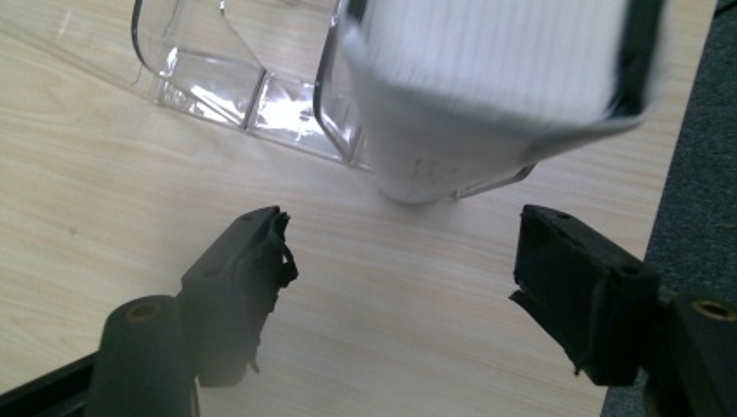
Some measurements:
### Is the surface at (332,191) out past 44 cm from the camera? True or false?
False.

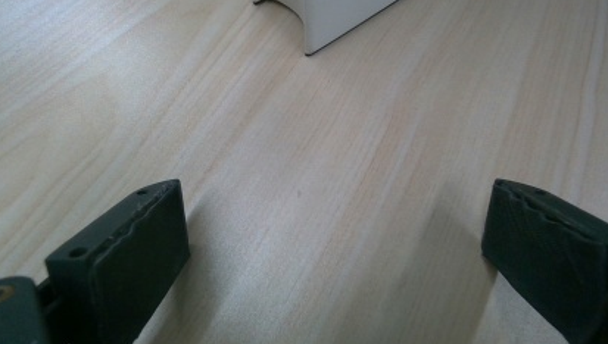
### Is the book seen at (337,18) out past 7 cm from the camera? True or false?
True.

